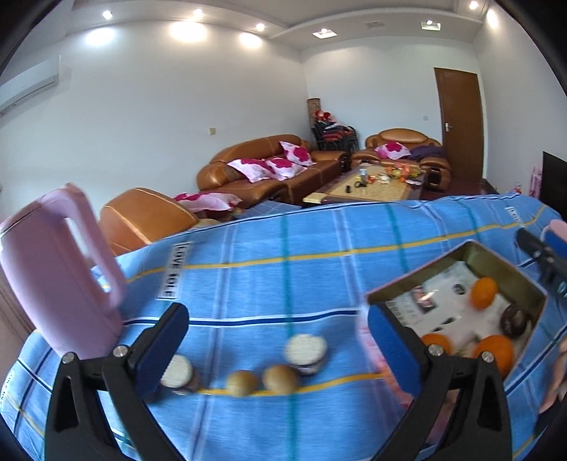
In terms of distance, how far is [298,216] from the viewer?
0.307 metres

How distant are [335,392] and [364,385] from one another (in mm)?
25

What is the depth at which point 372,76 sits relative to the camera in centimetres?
282.0

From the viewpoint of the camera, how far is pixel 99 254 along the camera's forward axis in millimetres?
178

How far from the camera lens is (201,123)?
7.128 ft

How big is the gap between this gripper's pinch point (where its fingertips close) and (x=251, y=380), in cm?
8.6

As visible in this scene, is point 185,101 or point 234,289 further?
point 185,101

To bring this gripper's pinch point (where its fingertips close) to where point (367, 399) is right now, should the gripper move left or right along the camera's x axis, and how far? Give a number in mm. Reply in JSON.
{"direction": "right", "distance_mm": 72}

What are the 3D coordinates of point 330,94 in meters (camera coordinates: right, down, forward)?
(1.049, -2.905, 3.446)

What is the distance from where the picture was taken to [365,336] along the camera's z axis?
173mm

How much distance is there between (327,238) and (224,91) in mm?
2909

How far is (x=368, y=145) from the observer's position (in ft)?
10.526

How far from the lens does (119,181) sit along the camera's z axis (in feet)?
5.234

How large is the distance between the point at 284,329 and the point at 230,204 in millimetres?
1281

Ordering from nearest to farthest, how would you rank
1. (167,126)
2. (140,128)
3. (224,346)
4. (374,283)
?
(224,346), (374,283), (140,128), (167,126)

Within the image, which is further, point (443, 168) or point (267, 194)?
point (443, 168)

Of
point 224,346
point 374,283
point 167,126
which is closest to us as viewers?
point 224,346

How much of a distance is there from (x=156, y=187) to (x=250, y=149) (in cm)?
122.4

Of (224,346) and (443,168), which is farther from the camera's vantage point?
(443,168)

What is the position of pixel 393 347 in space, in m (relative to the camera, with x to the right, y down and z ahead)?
(0.050, 0.046, 0.077)

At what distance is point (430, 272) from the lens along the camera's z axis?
205mm

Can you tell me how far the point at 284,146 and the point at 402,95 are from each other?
8.059 ft

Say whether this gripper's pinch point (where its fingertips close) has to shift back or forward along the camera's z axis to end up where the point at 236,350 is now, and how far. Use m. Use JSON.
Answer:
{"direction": "forward", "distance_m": 0.066}

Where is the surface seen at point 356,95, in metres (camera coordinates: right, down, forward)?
(1.480, -2.755, 3.187)

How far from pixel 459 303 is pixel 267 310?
0.229 meters

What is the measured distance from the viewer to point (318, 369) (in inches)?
6.42

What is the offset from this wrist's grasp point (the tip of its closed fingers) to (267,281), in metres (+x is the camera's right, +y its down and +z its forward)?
(-0.012, 0.011, 0.126)
